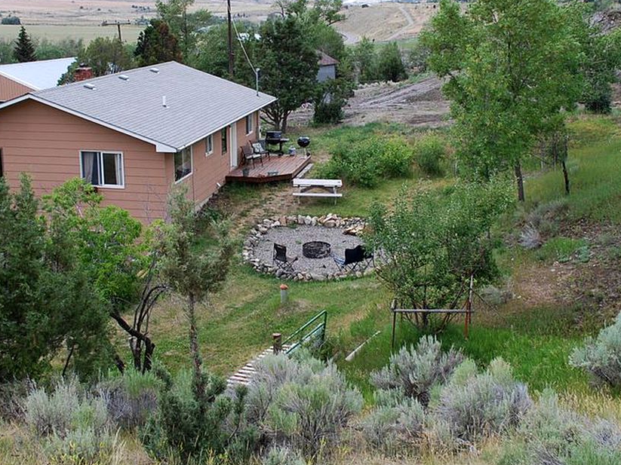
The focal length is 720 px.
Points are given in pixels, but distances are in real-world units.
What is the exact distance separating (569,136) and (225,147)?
11893 millimetres

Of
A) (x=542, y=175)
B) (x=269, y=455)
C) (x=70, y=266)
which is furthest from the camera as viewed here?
(x=542, y=175)

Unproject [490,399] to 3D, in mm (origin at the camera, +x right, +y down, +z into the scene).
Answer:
(1789, 1657, 7450)

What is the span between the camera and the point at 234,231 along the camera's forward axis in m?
21.1

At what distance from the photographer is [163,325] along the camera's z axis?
15.9 m

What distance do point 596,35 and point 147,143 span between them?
14176 millimetres

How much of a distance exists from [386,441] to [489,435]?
0.97m

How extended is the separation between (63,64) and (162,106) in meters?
18.6

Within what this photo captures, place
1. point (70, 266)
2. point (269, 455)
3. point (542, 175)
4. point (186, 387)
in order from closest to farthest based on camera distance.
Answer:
1. point (269, 455)
2. point (186, 387)
3. point (70, 266)
4. point (542, 175)

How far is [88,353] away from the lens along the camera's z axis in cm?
998

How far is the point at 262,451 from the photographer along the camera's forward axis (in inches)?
278

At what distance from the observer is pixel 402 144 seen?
29.0 metres

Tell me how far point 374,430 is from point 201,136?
1495 centimetres

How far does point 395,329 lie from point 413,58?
59.3 m

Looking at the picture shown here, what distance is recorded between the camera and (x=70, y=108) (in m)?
18.9

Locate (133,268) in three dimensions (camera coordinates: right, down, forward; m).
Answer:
(-3.21, 0.65, 13.06)

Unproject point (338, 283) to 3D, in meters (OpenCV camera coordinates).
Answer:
(0.67, 1.23, 17.75)

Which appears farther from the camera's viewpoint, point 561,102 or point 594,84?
point 594,84

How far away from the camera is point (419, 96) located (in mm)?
48147

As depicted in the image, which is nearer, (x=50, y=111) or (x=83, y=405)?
(x=83, y=405)

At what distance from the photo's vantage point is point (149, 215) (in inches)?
757

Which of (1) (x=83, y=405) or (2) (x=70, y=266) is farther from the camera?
(2) (x=70, y=266)

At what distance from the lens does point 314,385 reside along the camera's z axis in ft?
24.7
